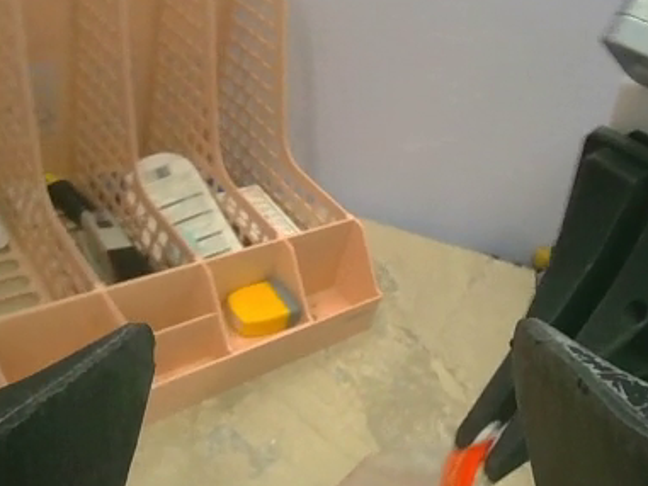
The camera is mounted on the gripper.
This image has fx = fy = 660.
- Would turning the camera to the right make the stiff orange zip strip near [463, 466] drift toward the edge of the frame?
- No
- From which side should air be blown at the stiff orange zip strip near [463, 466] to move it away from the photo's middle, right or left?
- Left
